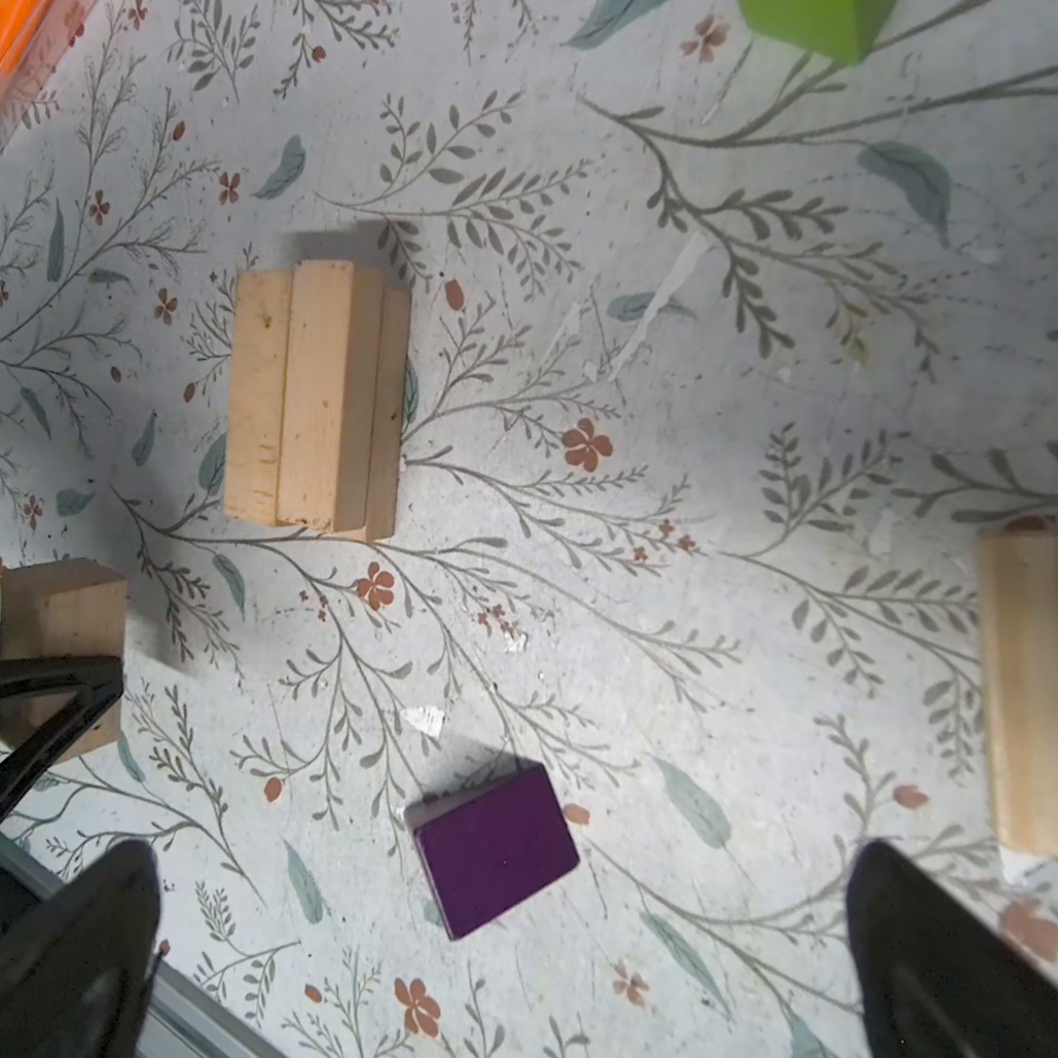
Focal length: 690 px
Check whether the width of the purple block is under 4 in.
Yes
